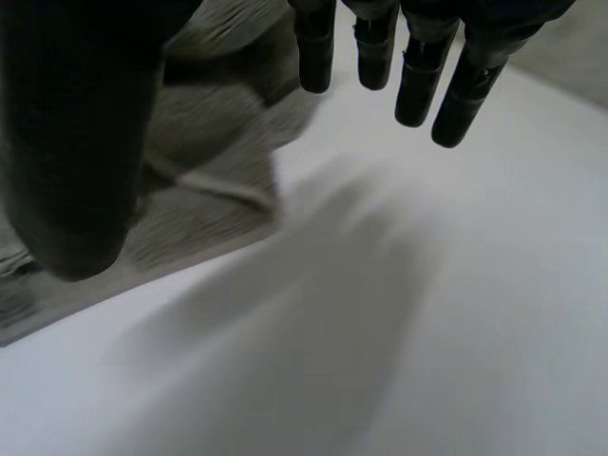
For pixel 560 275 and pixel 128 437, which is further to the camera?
pixel 560 275

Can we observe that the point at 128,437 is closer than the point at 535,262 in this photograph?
Yes

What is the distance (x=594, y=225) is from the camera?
332mm

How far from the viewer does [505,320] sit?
0.839ft

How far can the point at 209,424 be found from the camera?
0.19 meters

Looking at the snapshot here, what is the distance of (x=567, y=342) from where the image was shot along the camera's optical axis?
0.25 meters

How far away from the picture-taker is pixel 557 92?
53.4cm

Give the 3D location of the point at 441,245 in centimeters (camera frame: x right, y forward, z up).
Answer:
(10.9, 29.1, -1.6)

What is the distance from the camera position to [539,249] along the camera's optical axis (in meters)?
0.30

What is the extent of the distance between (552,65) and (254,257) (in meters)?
0.55

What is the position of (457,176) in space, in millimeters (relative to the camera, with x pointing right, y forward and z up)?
(147, 351, 46)

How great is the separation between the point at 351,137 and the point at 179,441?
280 millimetres

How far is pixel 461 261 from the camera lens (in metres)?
0.28

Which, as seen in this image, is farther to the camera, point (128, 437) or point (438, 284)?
point (438, 284)

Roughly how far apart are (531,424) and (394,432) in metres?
0.09

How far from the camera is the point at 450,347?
0.24 metres

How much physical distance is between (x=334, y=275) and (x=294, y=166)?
10.8 cm
